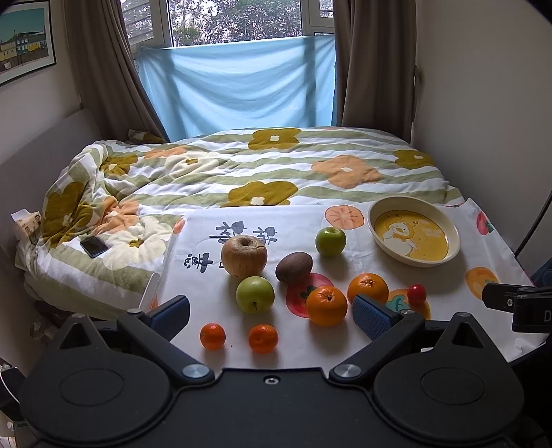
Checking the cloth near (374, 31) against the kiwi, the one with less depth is the kiwi.
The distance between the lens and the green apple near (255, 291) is 14 inches.
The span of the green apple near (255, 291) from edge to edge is 2 inches.
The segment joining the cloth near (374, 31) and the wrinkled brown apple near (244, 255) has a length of 61 inches.
